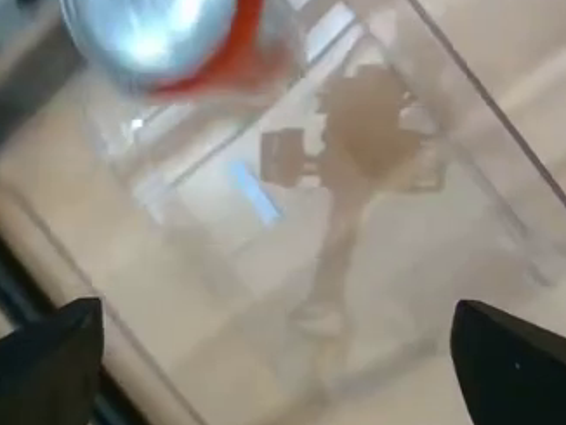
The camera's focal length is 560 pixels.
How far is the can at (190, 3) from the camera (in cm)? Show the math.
Real size ≈ 6.5 cm
Edges: (61, 3), (264, 3)
Size in the image = 264 - 61 = 203 px
Distance from the camera = focal length * real size / size in the image = 560 * 6.5 / 203 = 17.9 cm
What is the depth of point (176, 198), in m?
0.309
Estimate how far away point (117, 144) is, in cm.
31.0
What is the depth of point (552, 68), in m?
0.254
